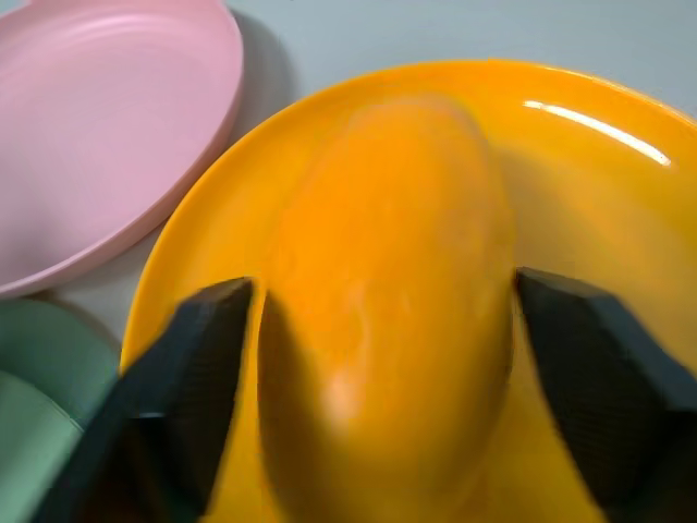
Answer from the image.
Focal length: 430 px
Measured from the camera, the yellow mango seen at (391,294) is 3.2 inches away.
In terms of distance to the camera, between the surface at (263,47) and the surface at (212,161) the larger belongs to the surface at (263,47).
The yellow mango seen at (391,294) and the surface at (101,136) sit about 7.6 inches from each other.
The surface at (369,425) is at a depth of 2.9 inches.
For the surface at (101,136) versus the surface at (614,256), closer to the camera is the surface at (614,256).
